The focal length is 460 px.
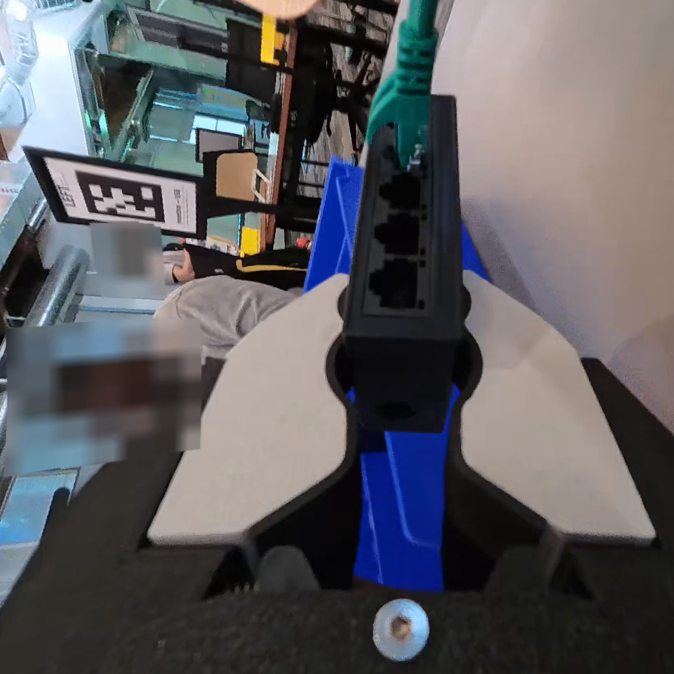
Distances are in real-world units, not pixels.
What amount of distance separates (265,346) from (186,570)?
0.153ft

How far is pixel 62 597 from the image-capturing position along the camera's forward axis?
6.3 cm

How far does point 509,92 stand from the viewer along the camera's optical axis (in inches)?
11.21

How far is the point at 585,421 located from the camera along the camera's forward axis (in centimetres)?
7.4

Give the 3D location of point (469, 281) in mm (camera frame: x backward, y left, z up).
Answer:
(-113, -36, 15)

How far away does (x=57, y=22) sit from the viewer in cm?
472.7

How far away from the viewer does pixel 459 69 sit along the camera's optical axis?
36.1cm

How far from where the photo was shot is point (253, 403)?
0.285 ft

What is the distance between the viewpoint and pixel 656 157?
6.73 inches

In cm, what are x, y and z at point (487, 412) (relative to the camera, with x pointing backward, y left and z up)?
(-7.8, -2.8, -1.3)

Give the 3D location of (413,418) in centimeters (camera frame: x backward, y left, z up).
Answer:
(-11.6, -2.1, -2.1)

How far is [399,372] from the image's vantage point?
9.8cm

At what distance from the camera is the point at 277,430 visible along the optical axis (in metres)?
0.081
